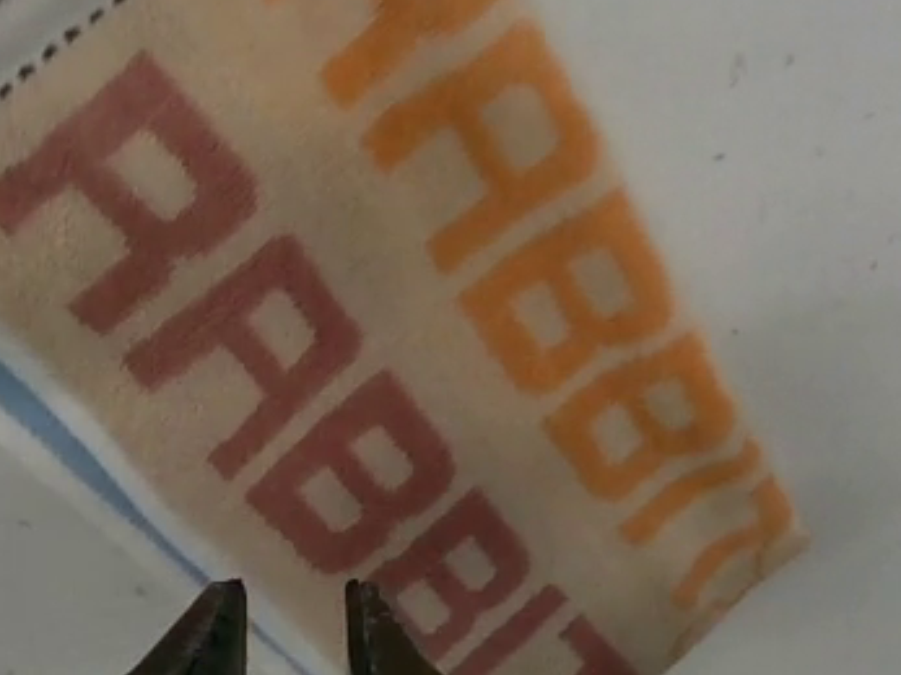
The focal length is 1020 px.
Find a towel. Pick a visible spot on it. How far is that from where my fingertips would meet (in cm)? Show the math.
Where the fingertips would meet: at (298, 591), depth: about 14.8 cm
Towel: at (253, 219), depth: about 20.4 cm
Forward = object depth - fingertip depth = 20.4 - 14.8 = 5.6 cm
Right of the fingertips: about -1.2 cm
Down from the fingertips: about -6.6 cm
Total distance = sqrt(forward^2 + right^2 + down^2) = sqrt(5.6^2 + (-1.2)^2 + (-6.6)^2) = 8.7 cm
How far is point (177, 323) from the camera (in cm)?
20.9
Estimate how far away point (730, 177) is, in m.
0.248
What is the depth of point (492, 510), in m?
0.243
